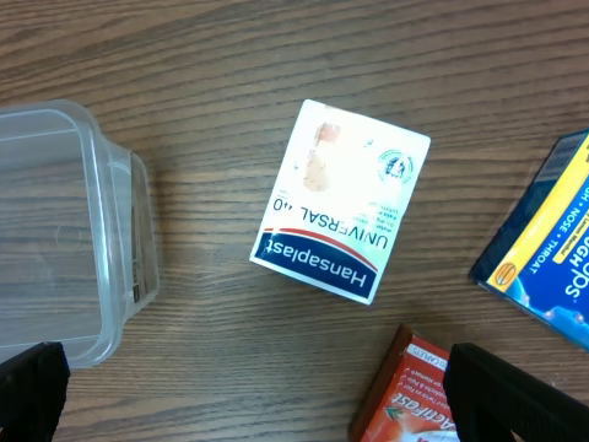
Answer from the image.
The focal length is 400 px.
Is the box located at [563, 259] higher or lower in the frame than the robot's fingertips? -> higher
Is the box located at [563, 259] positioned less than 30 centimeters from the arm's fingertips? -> yep
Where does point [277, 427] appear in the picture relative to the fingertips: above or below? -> below
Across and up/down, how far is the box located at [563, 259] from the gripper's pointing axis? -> right by 18.5 centimeters, then down by 4.8 centimeters
